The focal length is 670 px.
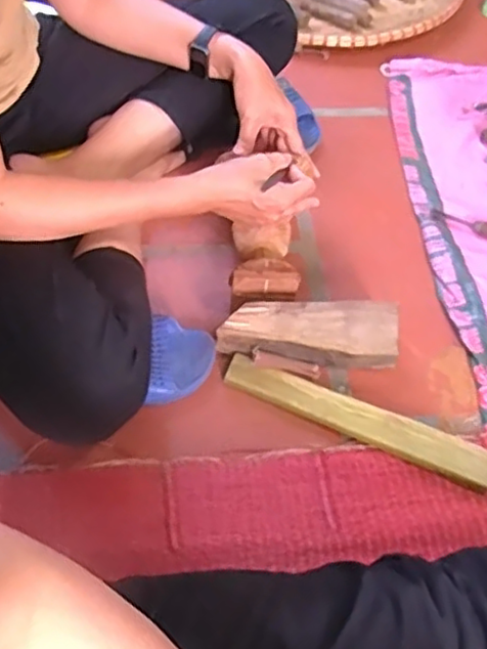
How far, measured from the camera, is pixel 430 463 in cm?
68.2

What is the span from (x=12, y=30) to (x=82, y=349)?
14.57 inches

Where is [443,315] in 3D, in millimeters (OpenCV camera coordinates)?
(234, -11, 795)

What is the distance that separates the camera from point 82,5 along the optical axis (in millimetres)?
785

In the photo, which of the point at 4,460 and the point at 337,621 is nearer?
the point at 337,621

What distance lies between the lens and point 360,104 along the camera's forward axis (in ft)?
3.255

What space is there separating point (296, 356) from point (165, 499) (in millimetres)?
205

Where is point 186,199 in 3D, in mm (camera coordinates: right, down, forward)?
(-59, -130, 688)

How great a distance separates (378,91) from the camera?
1.012 m

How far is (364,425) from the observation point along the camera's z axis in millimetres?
702

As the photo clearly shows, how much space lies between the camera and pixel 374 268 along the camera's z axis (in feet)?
2.771

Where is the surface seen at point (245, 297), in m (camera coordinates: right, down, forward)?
(0.001, -0.030, 0.739)

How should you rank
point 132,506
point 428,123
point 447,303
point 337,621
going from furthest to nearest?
point 428,123 → point 447,303 → point 132,506 → point 337,621

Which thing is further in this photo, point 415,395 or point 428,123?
point 428,123

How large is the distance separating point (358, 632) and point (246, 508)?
201mm

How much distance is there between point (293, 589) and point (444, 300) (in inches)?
16.56

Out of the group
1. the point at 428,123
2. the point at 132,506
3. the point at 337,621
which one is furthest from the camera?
the point at 428,123

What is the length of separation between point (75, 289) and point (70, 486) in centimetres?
19.8

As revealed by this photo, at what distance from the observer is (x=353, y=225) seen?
0.879m

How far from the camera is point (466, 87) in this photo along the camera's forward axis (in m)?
1.021

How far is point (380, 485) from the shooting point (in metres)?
0.683

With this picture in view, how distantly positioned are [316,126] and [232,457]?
0.504 meters

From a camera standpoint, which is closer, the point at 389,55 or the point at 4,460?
the point at 4,460
